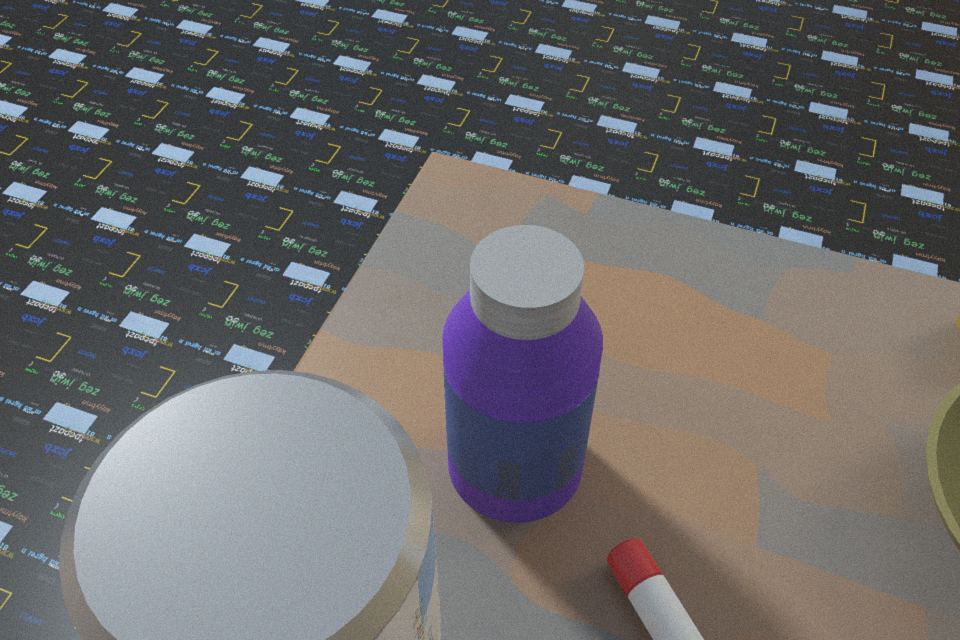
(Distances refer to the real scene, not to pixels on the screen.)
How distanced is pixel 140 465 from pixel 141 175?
1.394 meters

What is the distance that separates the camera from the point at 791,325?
0.359 metres

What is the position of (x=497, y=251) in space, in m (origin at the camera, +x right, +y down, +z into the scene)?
(0.005, -0.018, 0.247)

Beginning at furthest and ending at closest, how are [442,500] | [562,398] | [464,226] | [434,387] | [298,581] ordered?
[464,226], [434,387], [442,500], [562,398], [298,581]

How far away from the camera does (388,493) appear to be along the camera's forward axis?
0.614 feet

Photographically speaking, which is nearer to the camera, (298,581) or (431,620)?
(298,581)

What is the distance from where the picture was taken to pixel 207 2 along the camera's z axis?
5.921 ft

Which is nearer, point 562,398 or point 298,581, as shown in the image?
point 298,581

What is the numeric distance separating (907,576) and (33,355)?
1.201 metres

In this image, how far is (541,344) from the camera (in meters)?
0.246

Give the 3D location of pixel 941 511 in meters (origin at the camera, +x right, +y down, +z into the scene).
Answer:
(0.138, 0.057, 0.279)

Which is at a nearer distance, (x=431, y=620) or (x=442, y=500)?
(x=431, y=620)

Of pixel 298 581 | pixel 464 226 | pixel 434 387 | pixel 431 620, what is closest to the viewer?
pixel 298 581

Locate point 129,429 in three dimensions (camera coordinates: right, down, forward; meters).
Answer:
(-0.074, 0.023, 0.197)

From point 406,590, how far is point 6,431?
1.149m

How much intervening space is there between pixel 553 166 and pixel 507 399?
127.5 centimetres

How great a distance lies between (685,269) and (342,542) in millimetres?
236

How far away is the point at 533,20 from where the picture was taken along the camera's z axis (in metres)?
1.766

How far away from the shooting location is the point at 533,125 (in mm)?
1562

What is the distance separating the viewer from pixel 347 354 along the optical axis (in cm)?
35.0

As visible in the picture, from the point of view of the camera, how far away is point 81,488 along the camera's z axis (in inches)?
7.51

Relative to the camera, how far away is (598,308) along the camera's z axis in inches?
14.36

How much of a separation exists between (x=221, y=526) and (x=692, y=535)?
172 millimetres
